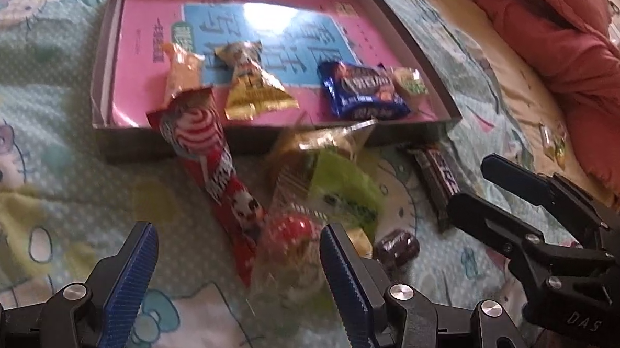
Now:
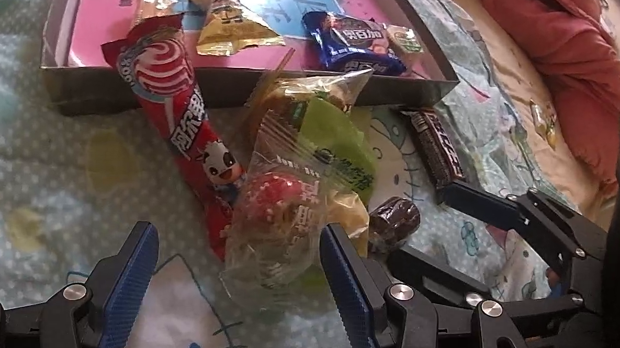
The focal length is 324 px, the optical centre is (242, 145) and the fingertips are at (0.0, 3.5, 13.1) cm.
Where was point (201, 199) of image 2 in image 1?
[230, 234]
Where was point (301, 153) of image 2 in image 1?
[312, 198]
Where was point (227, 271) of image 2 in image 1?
[252, 294]
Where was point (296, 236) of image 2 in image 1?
[307, 266]
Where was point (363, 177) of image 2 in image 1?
[369, 213]
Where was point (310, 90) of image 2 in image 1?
[320, 144]
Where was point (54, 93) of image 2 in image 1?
[102, 146]
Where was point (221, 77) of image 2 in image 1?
[246, 133]
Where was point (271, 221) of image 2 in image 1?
[287, 254]
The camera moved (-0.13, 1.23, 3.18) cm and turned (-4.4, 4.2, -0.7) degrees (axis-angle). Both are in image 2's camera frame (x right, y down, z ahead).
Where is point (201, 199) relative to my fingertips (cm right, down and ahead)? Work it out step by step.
Match in image 1: (230, 234)
Lens distortion: too large to triangulate
Depth by eye ~ 14.6 cm
Right of the camera = (x - centre x) * depth / focal length = (201 - 242) * 14.6 / 324 = -1.8 cm
Down from the camera = (y - centre y) * depth / focal length = (199 - 145) * 14.6 / 324 = 2.4 cm
Offset = (right, down, depth) - fingertips = (-1.8, 2.4, 14.6) - (0.0, 3.5, 13.1) = (-1.8, -1.1, 1.5) cm
Would closing now pinch that exact spot? no
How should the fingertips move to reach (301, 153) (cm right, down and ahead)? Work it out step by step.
Match in image 1: (312, 198)
Lens distortion: too large to triangulate
Depth by eye ~ 14.2 cm
Right of the camera = (x - centre x) * depth / focal length = (301 - 242) * 14.2 / 324 = 2.6 cm
Down from the camera = (y - centre y) * depth / focal length = (153 - 145) * 14.2 / 324 = 0.4 cm
Offset = (right, down, depth) - fingertips = (2.6, 0.4, 14.2) - (0.0, 3.5, 13.1) = (2.6, -3.1, 1.1) cm
Would closing now pinch that exact spot? no
